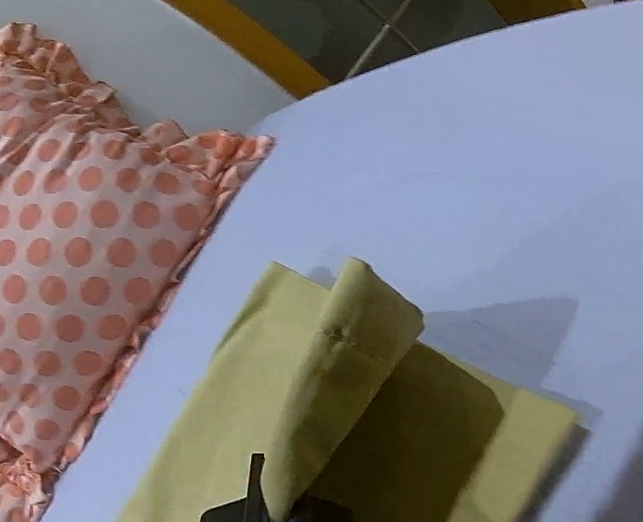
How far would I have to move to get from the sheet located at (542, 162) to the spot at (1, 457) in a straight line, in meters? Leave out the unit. 0.645
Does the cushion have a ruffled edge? Yes, the cushion has a ruffled edge.
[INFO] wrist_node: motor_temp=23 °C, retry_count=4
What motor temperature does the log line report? 23 °C
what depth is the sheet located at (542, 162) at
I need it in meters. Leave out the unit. 0.180
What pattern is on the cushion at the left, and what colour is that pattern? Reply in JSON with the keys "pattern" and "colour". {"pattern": "polka dots", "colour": "orange"}
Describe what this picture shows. A partly folded yellow-green cloth lies on a pale surface beside a ruffled cushion, with part of a dark gripper at the bottom edge.
